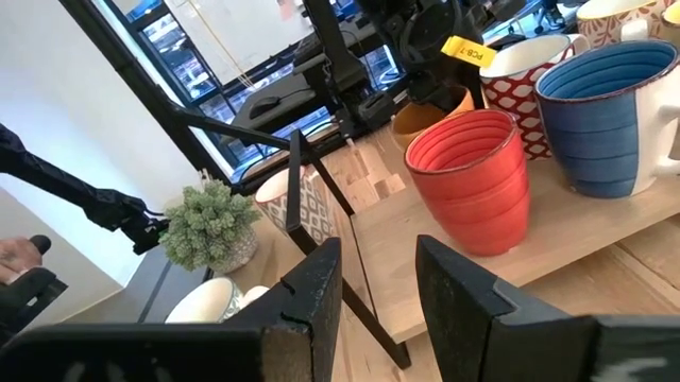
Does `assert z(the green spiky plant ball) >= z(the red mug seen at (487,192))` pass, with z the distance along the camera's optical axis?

yes

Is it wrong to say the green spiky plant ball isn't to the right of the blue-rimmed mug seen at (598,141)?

no

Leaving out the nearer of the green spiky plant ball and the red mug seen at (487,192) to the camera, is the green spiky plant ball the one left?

yes

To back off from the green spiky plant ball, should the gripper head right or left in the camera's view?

right

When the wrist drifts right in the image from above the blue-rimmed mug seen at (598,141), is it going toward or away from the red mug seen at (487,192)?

away from

